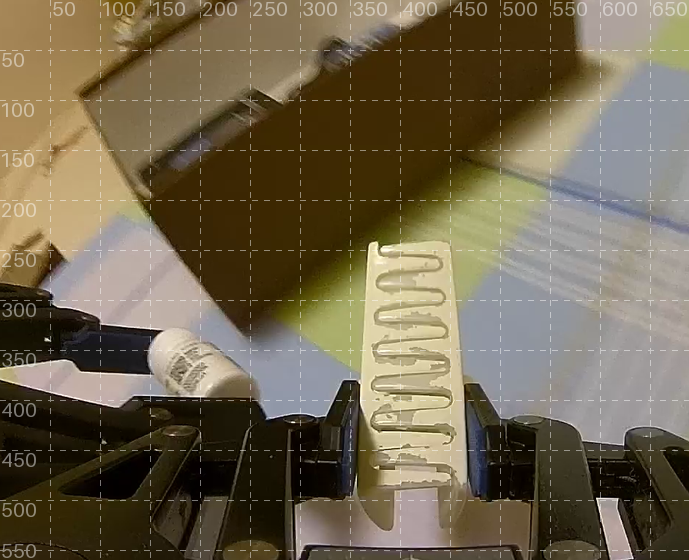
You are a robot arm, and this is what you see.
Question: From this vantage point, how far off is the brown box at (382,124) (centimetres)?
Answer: 32 centimeters

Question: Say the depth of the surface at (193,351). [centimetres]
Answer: 19 centimeters

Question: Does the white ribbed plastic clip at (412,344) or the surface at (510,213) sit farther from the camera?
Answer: The surface at (510,213)

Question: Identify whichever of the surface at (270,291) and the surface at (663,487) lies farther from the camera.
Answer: The surface at (270,291)

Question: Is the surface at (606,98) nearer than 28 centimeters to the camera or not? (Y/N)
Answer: N

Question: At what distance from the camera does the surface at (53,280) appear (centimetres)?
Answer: 45 centimeters

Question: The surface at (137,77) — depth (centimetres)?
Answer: 44 centimeters

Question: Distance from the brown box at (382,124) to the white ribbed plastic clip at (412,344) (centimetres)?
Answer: 21 centimeters

